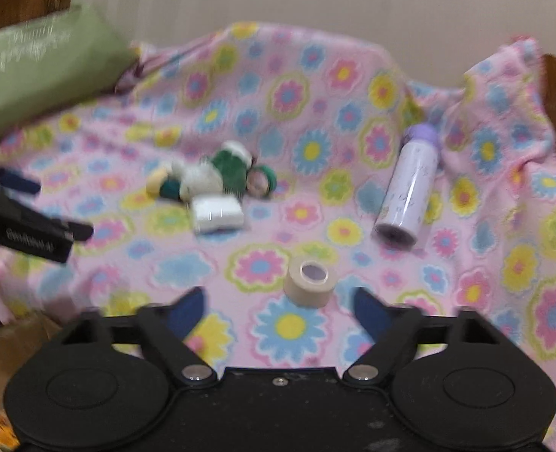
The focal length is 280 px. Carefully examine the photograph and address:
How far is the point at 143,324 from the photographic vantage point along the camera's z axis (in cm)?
7.6

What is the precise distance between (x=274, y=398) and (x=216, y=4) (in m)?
0.635

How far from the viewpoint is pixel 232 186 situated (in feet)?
1.250

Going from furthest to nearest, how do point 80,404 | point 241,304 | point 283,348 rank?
point 241,304
point 283,348
point 80,404

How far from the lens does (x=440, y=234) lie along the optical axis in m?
0.358

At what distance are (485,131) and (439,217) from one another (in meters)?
0.152

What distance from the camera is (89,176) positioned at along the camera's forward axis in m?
0.370

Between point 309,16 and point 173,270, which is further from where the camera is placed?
point 309,16

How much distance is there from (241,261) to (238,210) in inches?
2.70

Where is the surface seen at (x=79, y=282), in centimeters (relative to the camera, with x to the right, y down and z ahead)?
(-19.1, 5.5, 22.2)

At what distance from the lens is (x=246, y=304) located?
0.813 ft

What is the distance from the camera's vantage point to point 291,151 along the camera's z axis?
0.436 meters

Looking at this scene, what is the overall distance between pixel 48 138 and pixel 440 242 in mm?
675

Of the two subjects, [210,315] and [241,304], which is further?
[241,304]

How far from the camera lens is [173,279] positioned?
0.254 m

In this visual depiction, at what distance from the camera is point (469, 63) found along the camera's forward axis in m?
0.350

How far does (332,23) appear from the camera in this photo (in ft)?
1.309

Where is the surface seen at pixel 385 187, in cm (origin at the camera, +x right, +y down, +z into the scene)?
(16.0, -5.8, 40.0)

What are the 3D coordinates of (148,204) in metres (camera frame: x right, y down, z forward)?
(-0.174, -0.028, 0.354)

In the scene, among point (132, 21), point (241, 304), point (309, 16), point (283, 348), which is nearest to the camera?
point (283, 348)

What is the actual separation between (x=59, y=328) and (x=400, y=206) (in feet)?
1.338

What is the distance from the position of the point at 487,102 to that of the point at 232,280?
422 millimetres

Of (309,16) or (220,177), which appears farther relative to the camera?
(309,16)
